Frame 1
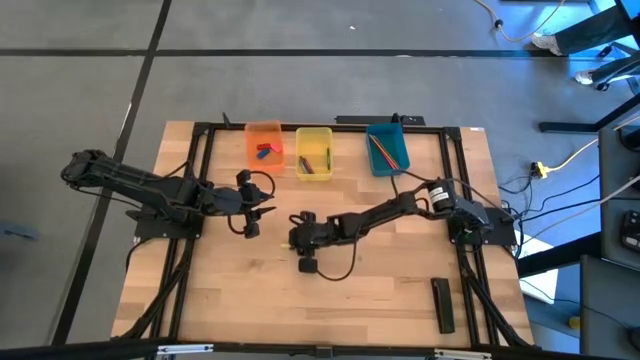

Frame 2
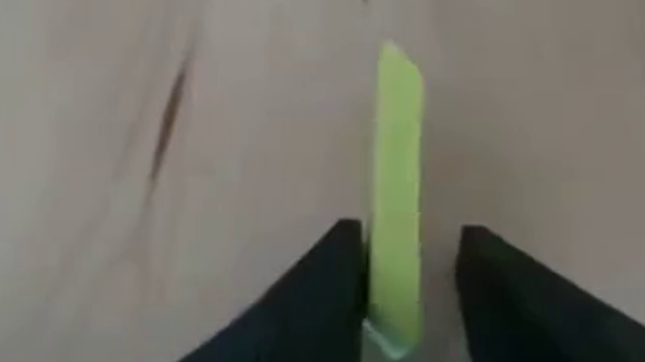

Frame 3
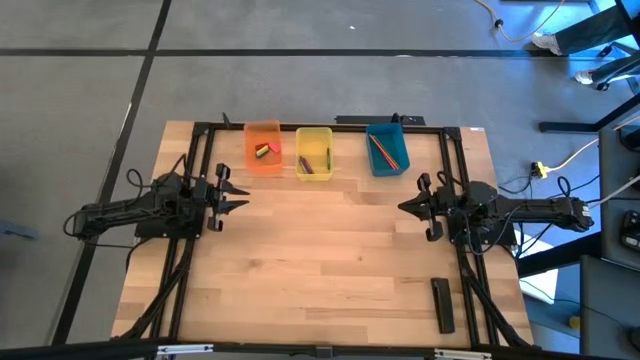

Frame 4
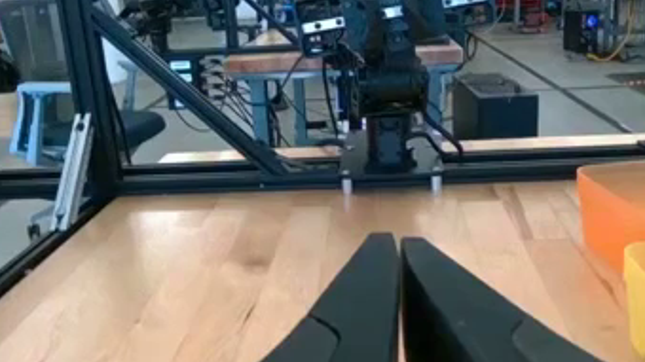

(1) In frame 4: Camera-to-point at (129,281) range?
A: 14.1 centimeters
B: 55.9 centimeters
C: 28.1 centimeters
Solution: B: 55.9 centimeters
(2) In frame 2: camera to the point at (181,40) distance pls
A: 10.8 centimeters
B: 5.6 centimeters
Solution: A: 10.8 centimeters
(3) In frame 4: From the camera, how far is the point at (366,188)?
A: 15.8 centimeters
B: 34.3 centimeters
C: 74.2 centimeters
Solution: C: 74.2 centimeters
